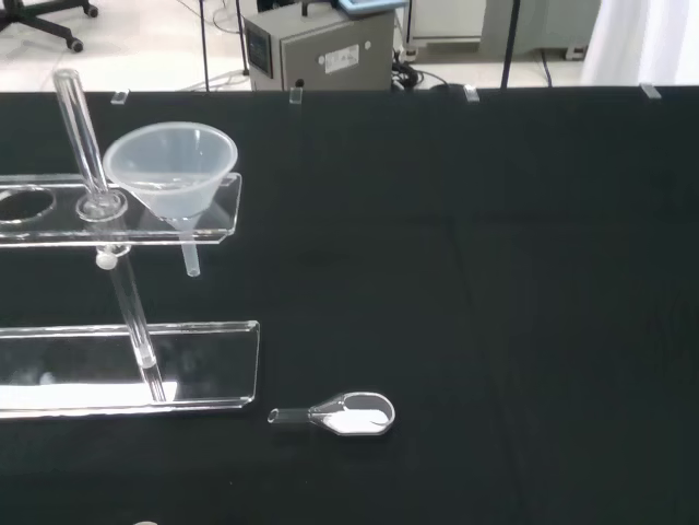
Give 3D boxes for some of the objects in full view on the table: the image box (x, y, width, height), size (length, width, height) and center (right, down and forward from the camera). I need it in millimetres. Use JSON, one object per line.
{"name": "clear spoon with powder", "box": [268, 392, 127, 43], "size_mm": [106, 30, 17], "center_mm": [-15, 131, 566]}

